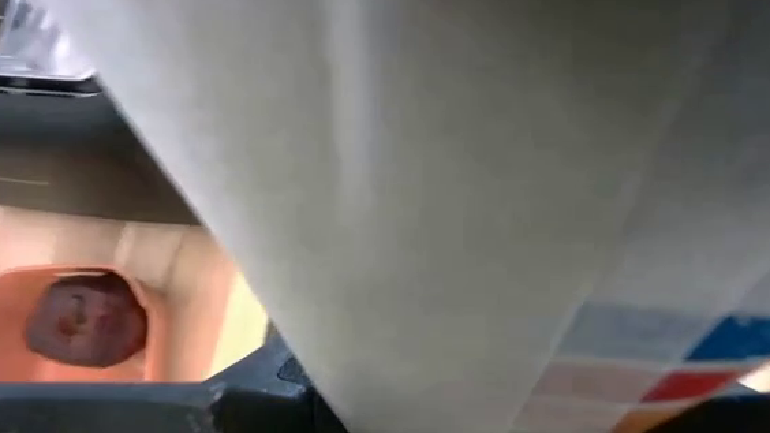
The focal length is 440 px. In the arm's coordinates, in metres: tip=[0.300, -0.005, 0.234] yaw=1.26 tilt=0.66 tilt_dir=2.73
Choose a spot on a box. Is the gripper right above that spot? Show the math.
Box: pixel (479, 171)
Spot straight below the gripper: (442, 293)
Offset right in the image: about -0.006 m, after correcting for the viewing angle (in raw pixels, the point is right of the landing spot)
Offset up in the image: about 0.004 m
Image right, in the arm's axes = (cos(yaw), sin(yaw)) = (cos(1.26), sin(1.26)) = (0.306, 0.952)
Image up, in the arm's axes = (-sin(yaw), cos(yaw)) = (-0.952, 0.306)
Move = offset right * image right + offset up * image up = -0.006 * (0.306, 0.952) + 0.004 * (-0.952, 0.306) = (-0.006, -0.004) m
Target = tip + move = (0.300, -0.005) + (-0.006, -0.004) = (0.294, -0.009) m
Distance to move = sqrt((-0.006)^2 + (-0.004)^2) = 0.007 m
Lined up (within 0.02 m)? 0.007 < 0.02, so yes
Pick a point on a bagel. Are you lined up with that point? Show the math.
Bagel: pixel (85, 313)
Spot straight below the gripper: (442, 293)
Offset right in the image: about -0.191 m
Offset up in the image: about 0.010 m, after correcting for the viewing angle (in raw pixels, the point is below the landing spot)
Image right, in the arm's axes = (cos(yaw), sin(yaw)) = (cos(1.26), sin(1.26)) = (0.306, 0.952)
Image up, in the arm's axes = (-sin(yaw), cos(yaw)) = (-0.952, 0.306)
Move = offset right * image right + offset up * image up = -0.191 * (0.306, 0.952) + 0.010 * (-0.952, 0.306) = (-0.068, -0.179) m
Target = tip + move = (0.300, -0.005) + (-0.068, -0.179) = (0.232, -0.184) m
Distance to move = sqrt((-0.068)^2 + (-0.179)^2) = 0.191 m
Lined up (within 0.02 m)? 0.191 >= 0.02, so no
